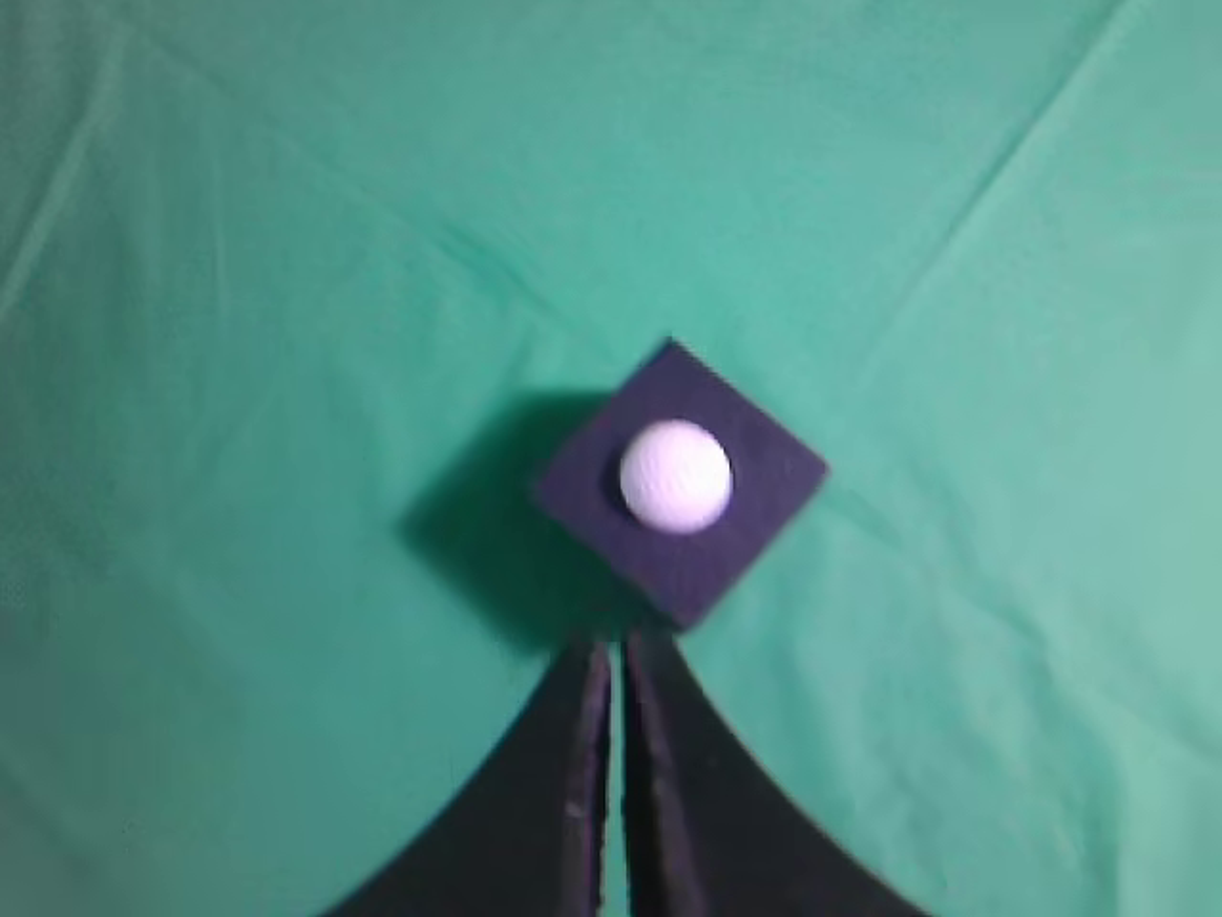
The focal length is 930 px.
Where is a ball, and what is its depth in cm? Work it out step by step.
Location: (673, 476)
Endpoints: (619, 477), (732, 477)
Size in the image = 732 - 619 = 113 px
Actual size: about 4.4 cm
Distance from the camera = focal length * actual size / size in the image = 930 * 4.4 / 113 = 36.2 cm
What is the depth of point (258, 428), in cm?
48.3
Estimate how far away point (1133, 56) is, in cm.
48.1
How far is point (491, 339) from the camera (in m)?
0.48
